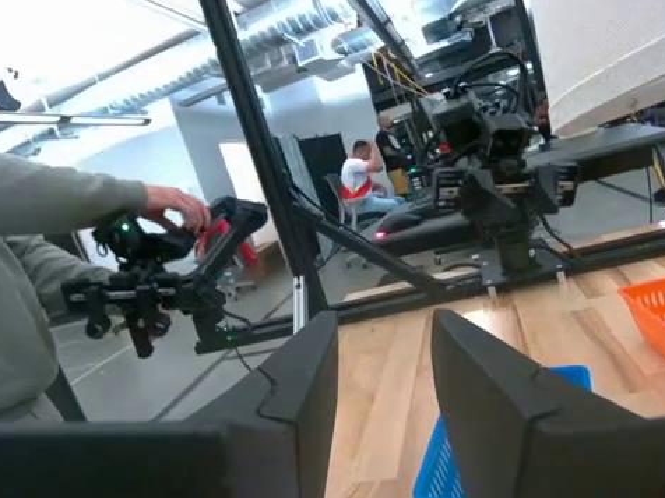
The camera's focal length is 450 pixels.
From this vantage point, how far off is the spot at column 634, row 385, in feet? Use a full sentence.
The spot at column 634, row 385 is at a depth of 1.3 ft.
Guess how far the spot at column 143, row 27 is from the lens. Measure in feet. Use a full sentence.
The depth at the spot at column 143, row 27 is 13.7 ft.
What's the distance from my viewpoint to the spot at column 611, row 165, in feet? Use a full sentence.
The image puts the spot at column 611, row 165 at a depth of 3.1 ft.
